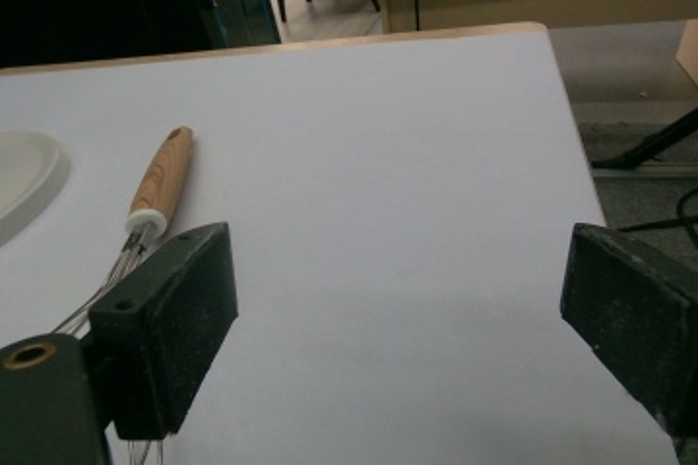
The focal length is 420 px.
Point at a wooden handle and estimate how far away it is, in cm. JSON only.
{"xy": [163, 179], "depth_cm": 23.1}
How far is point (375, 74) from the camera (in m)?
0.348
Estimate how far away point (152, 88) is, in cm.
41.3
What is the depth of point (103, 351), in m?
0.066
